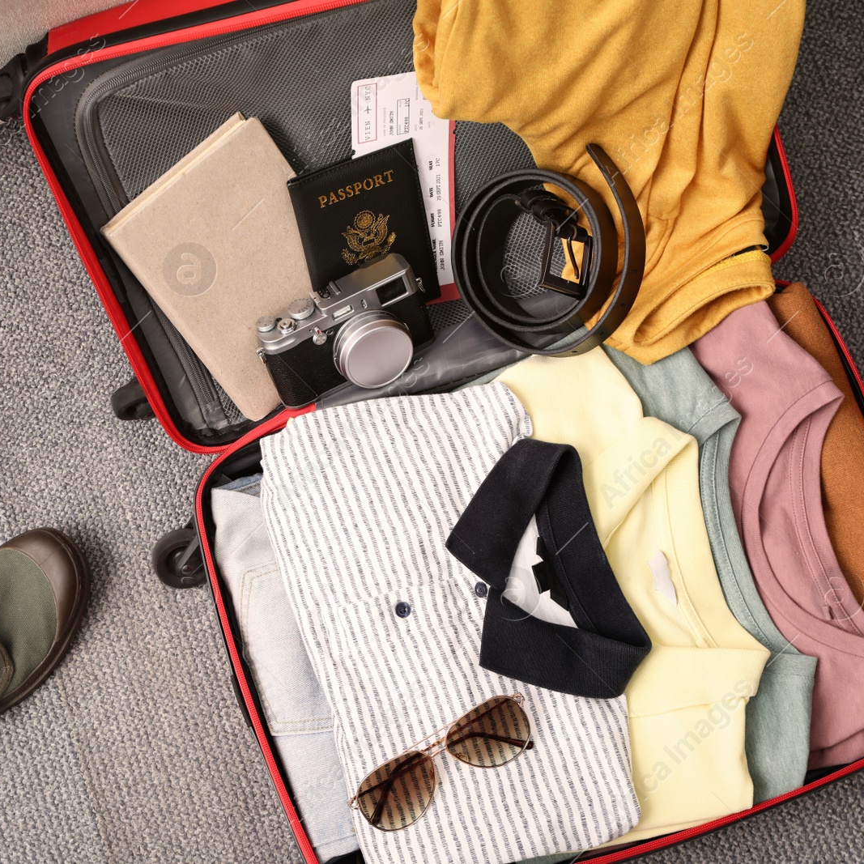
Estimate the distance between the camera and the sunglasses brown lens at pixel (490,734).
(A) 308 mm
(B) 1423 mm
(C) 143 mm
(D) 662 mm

D

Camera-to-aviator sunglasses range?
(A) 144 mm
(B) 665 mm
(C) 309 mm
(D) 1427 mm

B

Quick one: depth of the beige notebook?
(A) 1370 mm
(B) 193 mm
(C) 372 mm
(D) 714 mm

D

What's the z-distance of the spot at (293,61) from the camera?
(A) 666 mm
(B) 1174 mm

A

